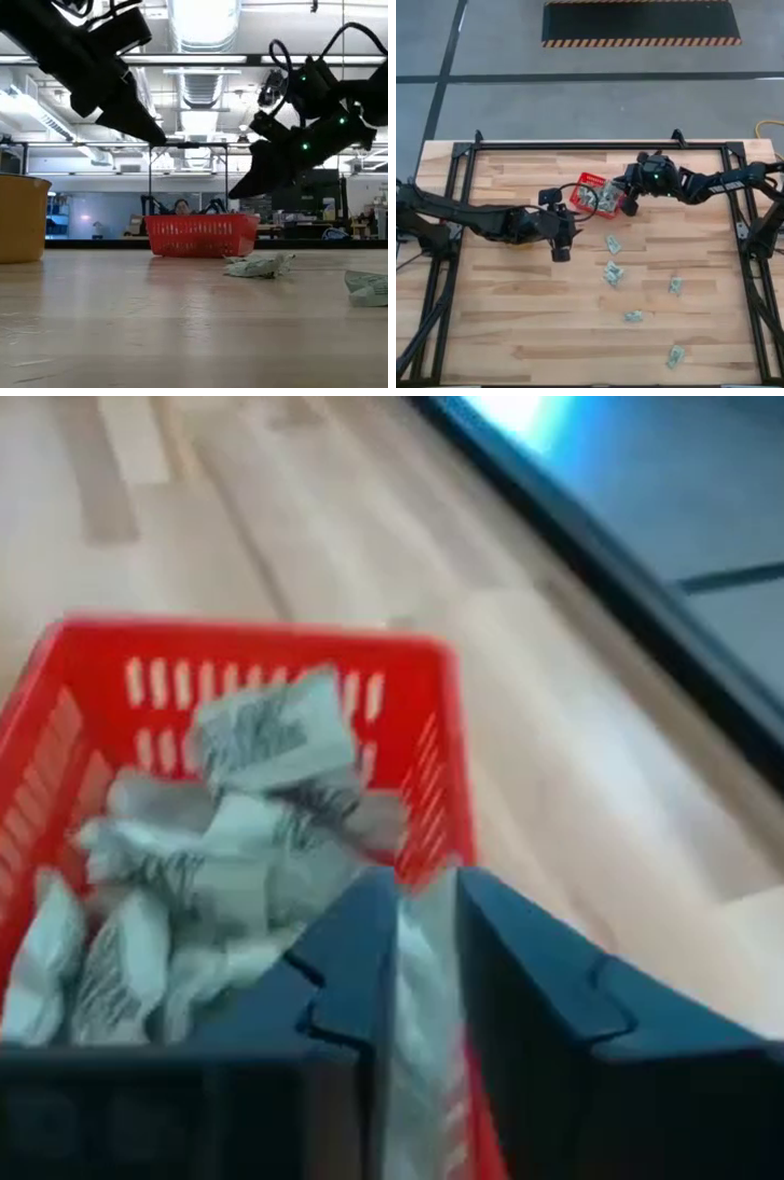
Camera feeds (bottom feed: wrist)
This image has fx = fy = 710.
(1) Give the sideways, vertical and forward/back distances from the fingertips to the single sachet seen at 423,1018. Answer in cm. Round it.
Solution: left 0, then down 3, then forward 1
